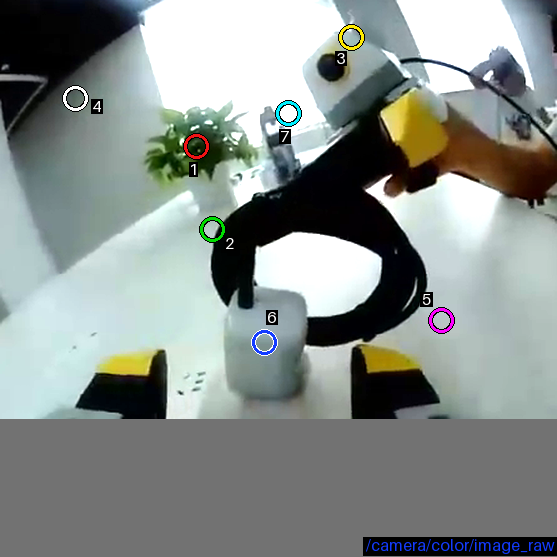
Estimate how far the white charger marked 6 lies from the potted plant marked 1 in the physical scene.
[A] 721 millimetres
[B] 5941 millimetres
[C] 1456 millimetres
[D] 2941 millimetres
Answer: A
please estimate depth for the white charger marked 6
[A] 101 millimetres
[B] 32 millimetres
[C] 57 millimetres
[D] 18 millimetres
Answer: A
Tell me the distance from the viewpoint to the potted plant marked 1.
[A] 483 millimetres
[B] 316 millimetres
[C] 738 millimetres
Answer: C
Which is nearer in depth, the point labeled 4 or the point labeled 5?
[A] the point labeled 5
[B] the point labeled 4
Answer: A
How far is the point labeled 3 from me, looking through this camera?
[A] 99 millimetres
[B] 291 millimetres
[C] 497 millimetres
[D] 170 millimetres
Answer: D
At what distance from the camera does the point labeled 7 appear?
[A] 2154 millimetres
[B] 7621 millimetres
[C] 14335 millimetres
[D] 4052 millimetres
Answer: A
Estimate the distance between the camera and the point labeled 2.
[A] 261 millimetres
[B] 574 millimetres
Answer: B
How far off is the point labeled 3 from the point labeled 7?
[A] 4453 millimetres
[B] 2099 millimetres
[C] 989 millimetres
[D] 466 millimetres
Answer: B
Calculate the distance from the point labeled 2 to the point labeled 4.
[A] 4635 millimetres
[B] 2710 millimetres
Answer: B
